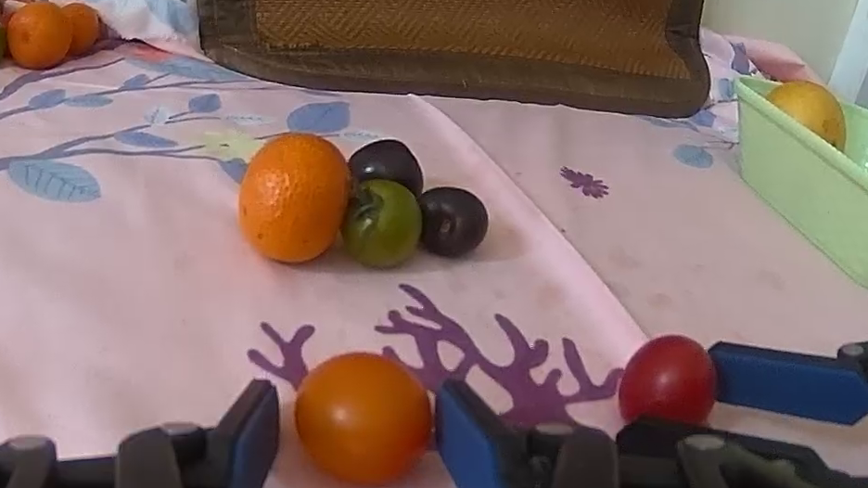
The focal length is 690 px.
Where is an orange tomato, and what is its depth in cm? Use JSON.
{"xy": [363, 417], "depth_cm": 14.1}
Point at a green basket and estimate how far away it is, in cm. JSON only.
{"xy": [843, 206], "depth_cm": 28.4}
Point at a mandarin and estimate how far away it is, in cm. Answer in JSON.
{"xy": [295, 197], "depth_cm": 20.6}
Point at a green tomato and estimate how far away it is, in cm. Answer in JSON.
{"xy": [381, 222], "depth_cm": 21.9}
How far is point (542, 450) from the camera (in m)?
0.106
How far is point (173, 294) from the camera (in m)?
0.202
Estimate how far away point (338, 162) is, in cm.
21.6
